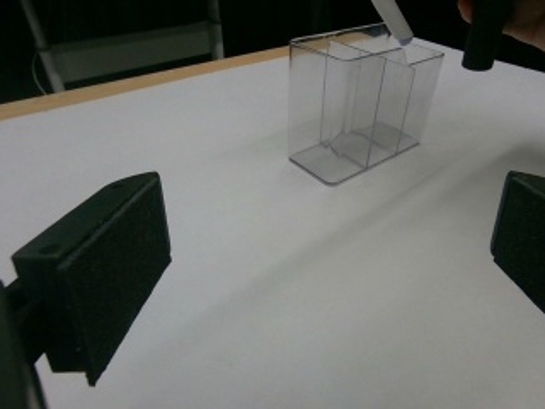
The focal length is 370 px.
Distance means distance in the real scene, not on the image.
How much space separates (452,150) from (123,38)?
1739 mm

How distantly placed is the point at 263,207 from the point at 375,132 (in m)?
0.112

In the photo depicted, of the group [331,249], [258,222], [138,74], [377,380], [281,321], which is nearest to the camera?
[377,380]

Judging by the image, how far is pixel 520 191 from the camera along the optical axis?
0.080m

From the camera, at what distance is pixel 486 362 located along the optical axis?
0.592 ft

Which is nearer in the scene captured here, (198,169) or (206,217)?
(206,217)

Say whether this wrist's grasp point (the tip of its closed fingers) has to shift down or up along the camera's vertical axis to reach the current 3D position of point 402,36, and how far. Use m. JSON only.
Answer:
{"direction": "up", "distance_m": 0.125}

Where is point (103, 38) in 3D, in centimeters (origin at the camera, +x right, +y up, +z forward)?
(-73.9, 72.9, 168.5)

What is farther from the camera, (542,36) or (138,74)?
(138,74)

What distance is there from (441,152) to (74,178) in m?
0.333

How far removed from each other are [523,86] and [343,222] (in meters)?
0.407

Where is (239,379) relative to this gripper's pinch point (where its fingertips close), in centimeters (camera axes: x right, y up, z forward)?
(-3.6, -8.3, 7.1)

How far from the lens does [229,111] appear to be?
422 millimetres

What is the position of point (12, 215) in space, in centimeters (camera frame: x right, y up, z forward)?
(-18.9, -0.8, 28.6)

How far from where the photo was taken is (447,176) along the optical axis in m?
0.315

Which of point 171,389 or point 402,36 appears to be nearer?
point 171,389

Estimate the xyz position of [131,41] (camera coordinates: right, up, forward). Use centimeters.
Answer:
(-63.3, 73.9, 173.3)

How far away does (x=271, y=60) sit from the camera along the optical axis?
1.843 feet

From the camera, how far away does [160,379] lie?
0.184 meters

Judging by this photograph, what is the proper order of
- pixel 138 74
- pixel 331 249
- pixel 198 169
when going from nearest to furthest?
pixel 331 249
pixel 198 169
pixel 138 74

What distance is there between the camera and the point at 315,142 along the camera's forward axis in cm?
29.7

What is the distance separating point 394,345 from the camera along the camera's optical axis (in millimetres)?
191

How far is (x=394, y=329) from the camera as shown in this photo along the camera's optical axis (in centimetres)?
19.8

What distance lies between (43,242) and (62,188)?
0.279 metres

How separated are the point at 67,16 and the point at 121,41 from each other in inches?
11.60

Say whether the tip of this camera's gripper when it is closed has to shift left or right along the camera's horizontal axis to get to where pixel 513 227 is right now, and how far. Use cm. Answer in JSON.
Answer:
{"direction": "right", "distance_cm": 3.8}

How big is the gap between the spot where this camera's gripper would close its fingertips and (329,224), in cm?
16.2
